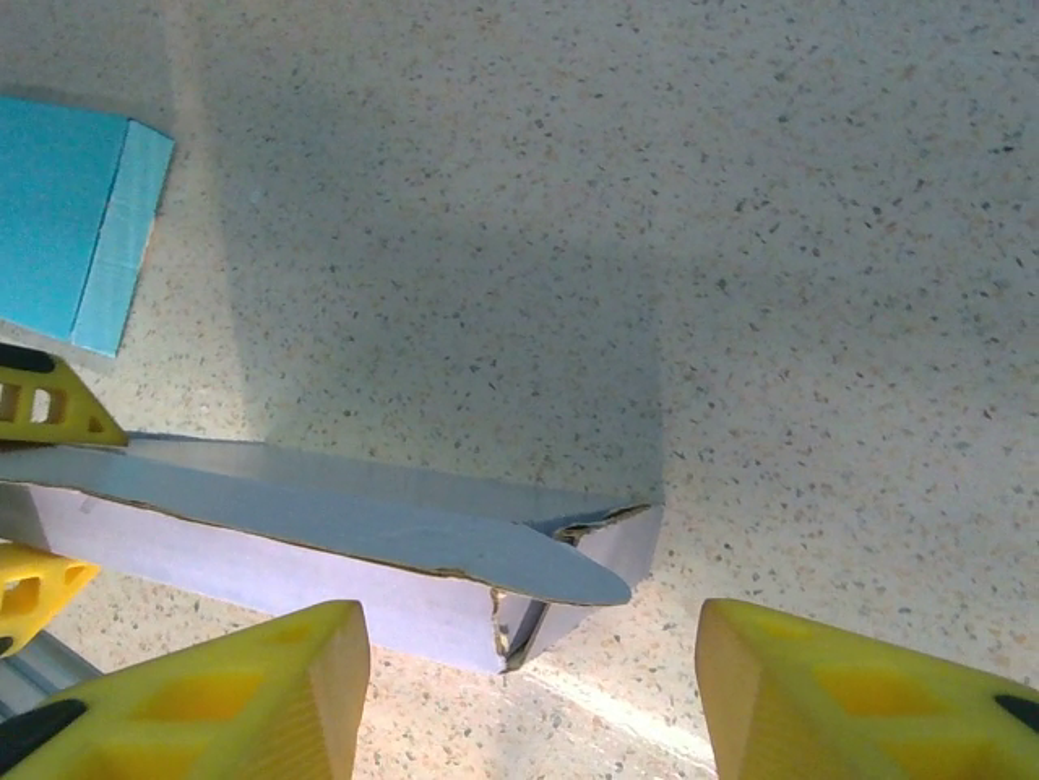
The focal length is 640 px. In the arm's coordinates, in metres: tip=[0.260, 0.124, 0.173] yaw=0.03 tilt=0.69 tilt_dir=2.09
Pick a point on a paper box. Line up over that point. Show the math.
Paper box: at (471, 572)
Spot straight below the gripper: (685, 541)
Error right in the picture ≈ -0.017 m
Error up in the picture ≈ 0.006 m (as if seen from straight overhead; perspective puts the point's pixel below the landing spot)
Picture right, in the arm's axes = (cos(yaw), sin(yaw)) = (cos(0.03), sin(0.03)) = (1.000, 0.030)
Picture up, in the arm's axes = (-sin(yaw), cos(yaw)) = (-0.030, 1.000)
Move = error right × picture right + error up × picture up = -0.017 × (1.000, 0.030) + 0.006 × (-0.030, 1.000) = (-0.017, 0.005) m
New position = tip + move = (0.260, 0.124) + (-0.017, 0.005) = (0.243, 0.129) m
Distance to move = √((-0.017)² + 0.005²) = 0.018 m
Lined up to begin with (within 0.02 m)? 0.018 < 0.02, so yes
